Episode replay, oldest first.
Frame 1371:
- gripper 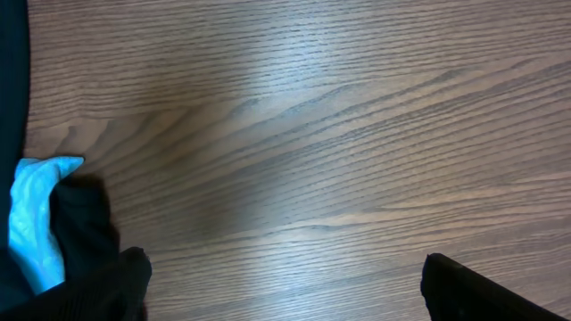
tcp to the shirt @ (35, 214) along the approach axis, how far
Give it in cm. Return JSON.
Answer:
{"value_cm": 11.0}
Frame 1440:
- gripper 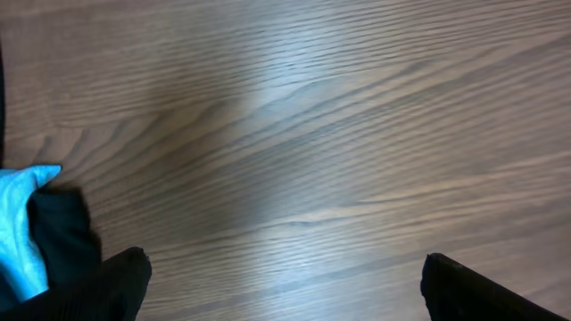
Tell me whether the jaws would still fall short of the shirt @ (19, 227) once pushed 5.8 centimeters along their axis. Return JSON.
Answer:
{"value": true}
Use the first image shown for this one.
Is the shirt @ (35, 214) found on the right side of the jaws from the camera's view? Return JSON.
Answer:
{"value": false}
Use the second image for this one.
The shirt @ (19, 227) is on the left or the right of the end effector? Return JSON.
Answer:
{"value": "left"}
